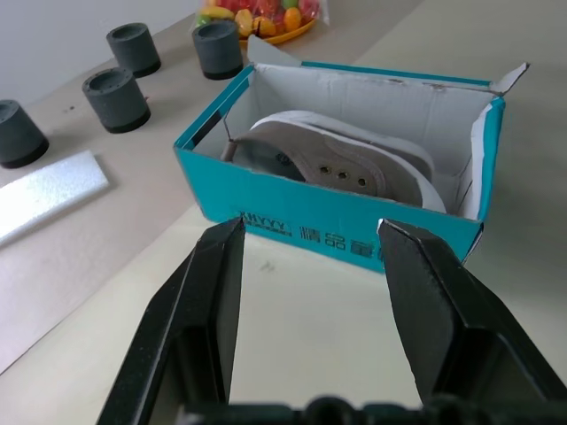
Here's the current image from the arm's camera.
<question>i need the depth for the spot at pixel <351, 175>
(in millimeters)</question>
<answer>260</answer>
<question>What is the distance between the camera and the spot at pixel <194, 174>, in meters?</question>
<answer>0.275</answer>
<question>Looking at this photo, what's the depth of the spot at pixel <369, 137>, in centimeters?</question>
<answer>26.5</answer>
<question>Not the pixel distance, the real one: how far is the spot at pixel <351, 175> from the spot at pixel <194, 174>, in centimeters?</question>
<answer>12.2</answer>
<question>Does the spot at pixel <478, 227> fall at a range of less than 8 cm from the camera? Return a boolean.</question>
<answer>False</answer>
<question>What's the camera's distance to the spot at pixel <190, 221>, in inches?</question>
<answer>13.1</answer>
